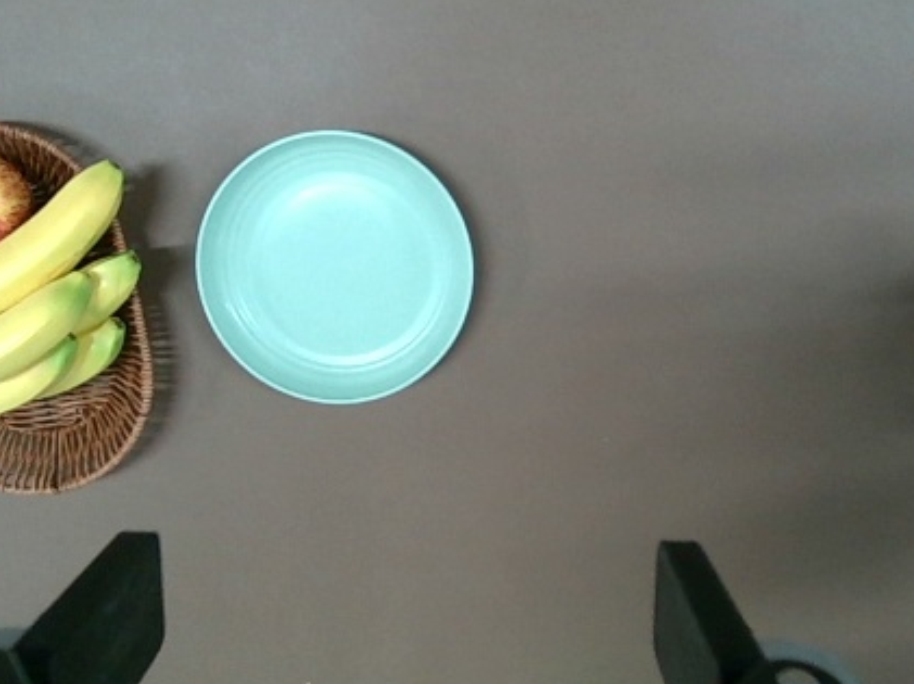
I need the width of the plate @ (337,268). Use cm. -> 19.9 centimeters
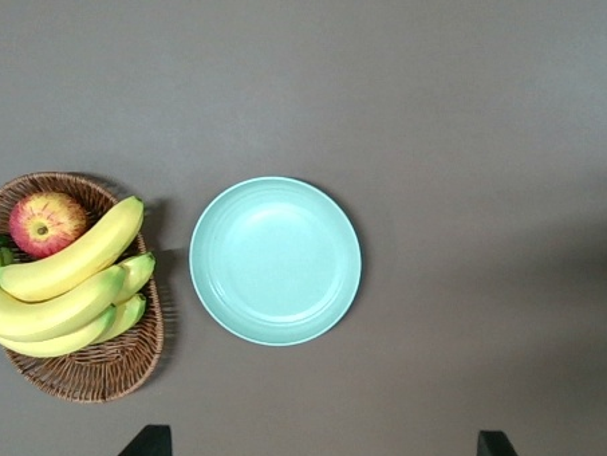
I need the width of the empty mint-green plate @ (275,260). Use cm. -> 20.0 centimeters
